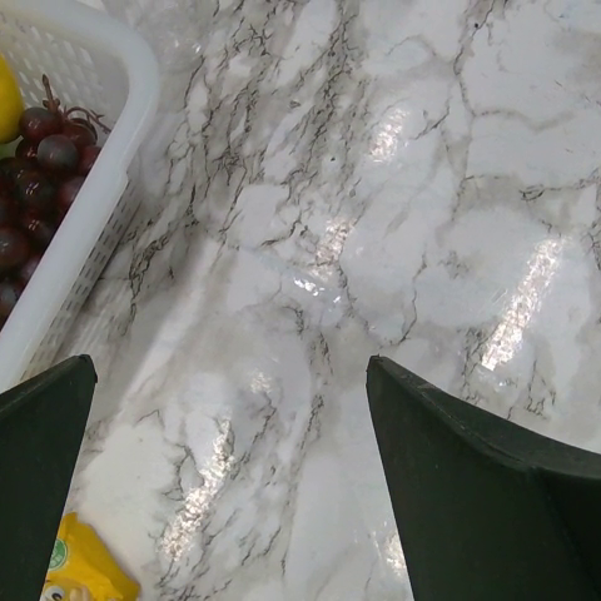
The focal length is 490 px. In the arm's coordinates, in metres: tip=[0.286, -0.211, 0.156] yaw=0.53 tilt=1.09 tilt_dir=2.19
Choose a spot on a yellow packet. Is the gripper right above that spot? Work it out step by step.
Yellow packet: pixel (83, 570)
Spot straight below the gripper: (276, 389)
Offset right in the image ≈ -0.103 m
Offset up in the image ≈ -0.097 m
Image right, in the arm's axes = (cos(yaw), sin(yaw)) = (cos(0.53), sin(0.53)) = (0.863, 0.506)
Image up, in the arm's axes = (-sin(yaw), cos(yaw)) = (-0.506, 0.863)
Move = offset right × image right + offset up × image up = -0.103 × (0.863, 0.506) + (-0.097) × (-0.506, 0.863) = (-0.040, -0.136) m
Goal = tip + move = (0.286, -0.211) + (-0.040, -0.136) = (0.246, -0.347) m
Length of the move = √((-0.040)² + (-0.136)²) = 0.142 m
Lined up (within 0.02 m)? 0.142 ≥ 0.02, so no
